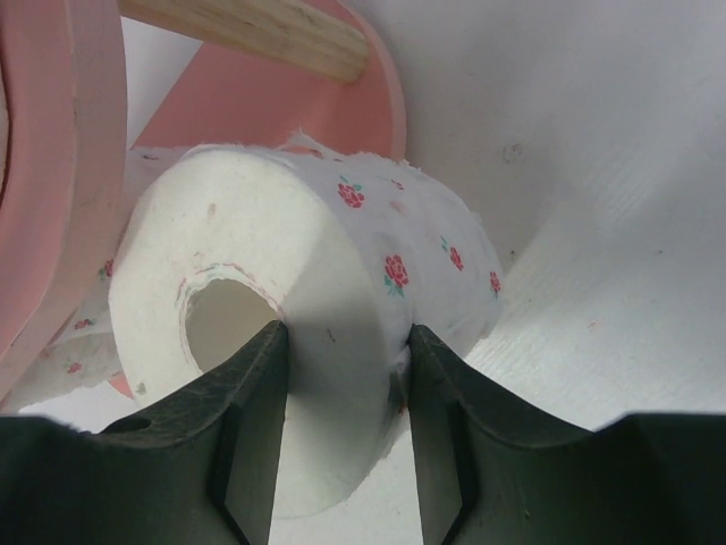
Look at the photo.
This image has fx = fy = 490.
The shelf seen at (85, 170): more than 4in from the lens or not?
Yes
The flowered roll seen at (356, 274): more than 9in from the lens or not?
No
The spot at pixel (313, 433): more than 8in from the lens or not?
No
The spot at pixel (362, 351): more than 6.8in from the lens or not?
No
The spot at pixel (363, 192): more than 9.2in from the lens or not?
No
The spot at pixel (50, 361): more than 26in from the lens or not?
No
